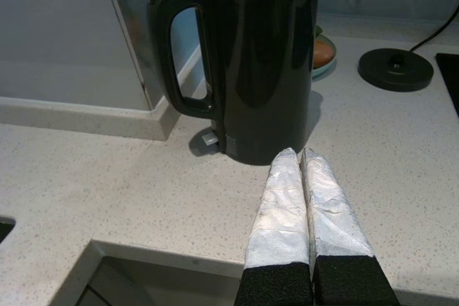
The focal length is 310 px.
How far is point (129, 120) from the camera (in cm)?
45.6
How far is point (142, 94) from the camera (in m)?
0.44
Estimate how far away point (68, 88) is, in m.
0.44
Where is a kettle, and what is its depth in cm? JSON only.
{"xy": [257, 76], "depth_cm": 34.6}
